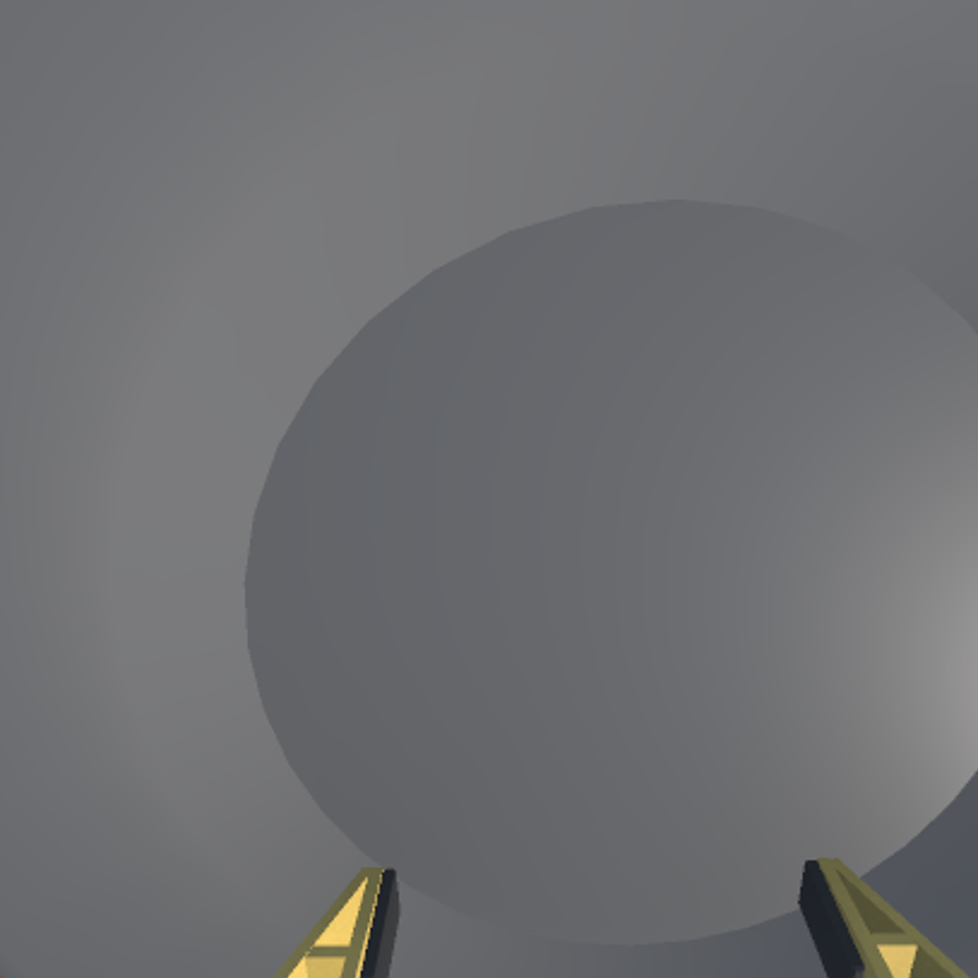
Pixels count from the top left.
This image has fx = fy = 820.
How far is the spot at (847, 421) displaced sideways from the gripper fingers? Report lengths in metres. 0.03 to the right
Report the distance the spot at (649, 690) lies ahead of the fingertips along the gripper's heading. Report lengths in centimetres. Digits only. 1
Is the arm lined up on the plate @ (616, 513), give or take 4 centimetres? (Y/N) N
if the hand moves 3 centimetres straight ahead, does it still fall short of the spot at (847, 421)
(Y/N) N
